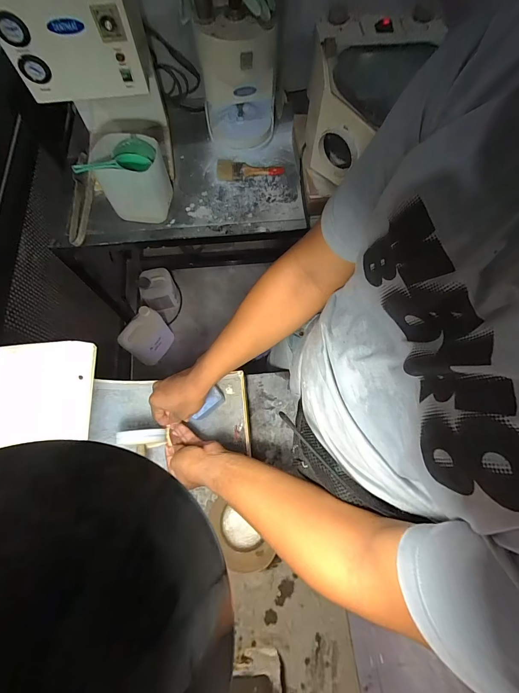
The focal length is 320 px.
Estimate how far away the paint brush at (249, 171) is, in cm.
98.0
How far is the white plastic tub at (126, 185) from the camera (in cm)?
84.8
